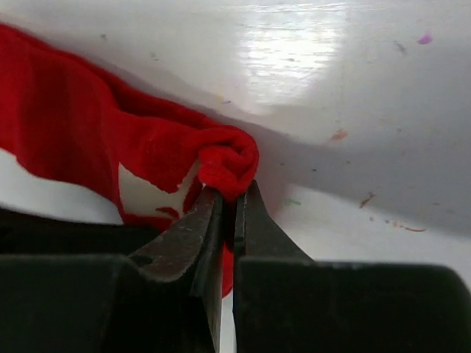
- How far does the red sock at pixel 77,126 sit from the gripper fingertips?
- Distance is 8.9 cm.
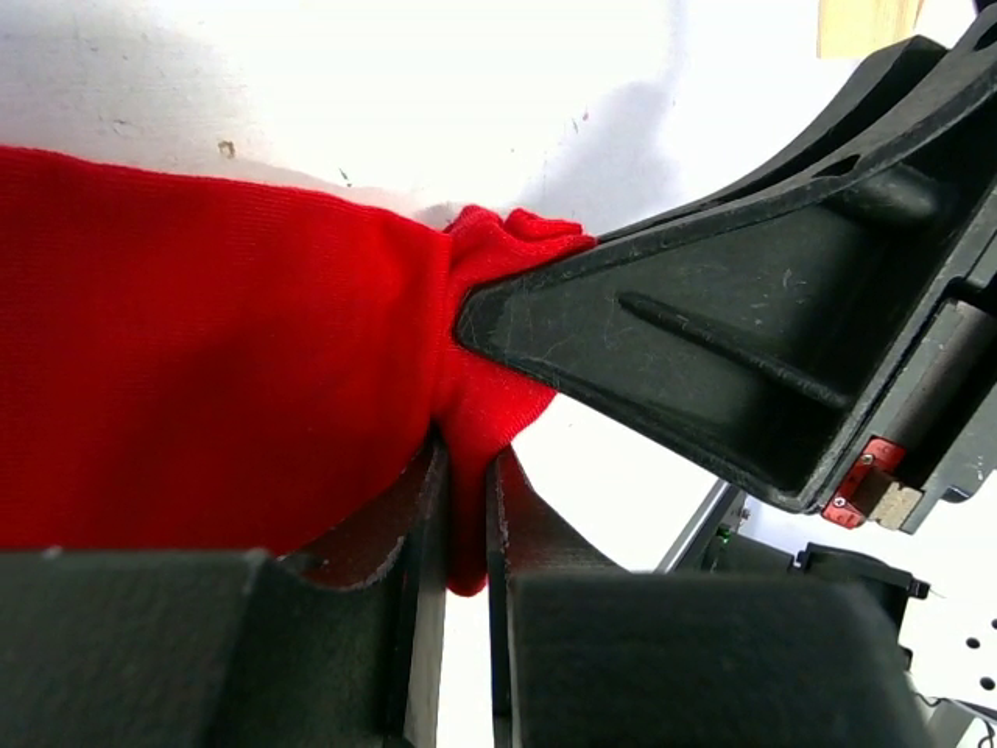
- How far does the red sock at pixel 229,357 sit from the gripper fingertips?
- Distance is 6.5 cm.
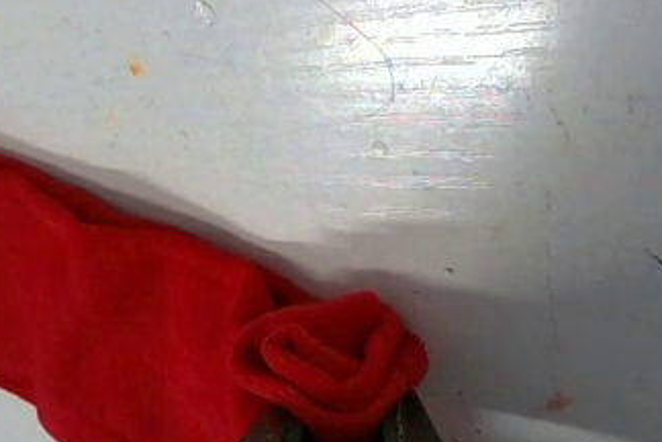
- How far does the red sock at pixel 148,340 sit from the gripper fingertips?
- Distance is 5.4 cm.
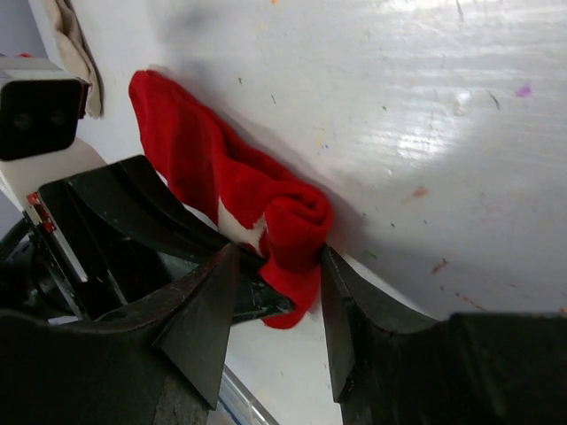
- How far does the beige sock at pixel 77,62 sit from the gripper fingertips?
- Distance is 33.2 cm.
